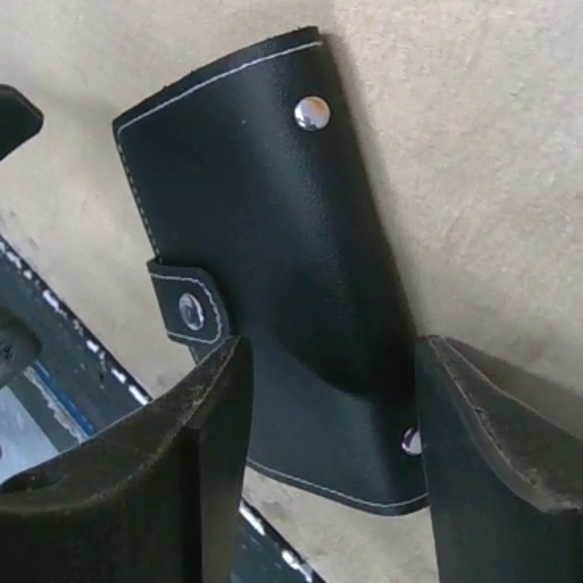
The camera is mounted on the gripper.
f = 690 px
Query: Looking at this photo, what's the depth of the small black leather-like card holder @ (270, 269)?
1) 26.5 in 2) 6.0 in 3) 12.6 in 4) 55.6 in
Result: 2)
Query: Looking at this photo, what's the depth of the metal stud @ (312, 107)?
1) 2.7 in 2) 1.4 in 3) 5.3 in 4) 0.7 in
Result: 3)
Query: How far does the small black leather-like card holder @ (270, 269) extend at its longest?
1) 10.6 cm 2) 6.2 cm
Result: 1)
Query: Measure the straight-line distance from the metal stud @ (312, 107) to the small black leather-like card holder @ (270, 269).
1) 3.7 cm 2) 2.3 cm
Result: 1)
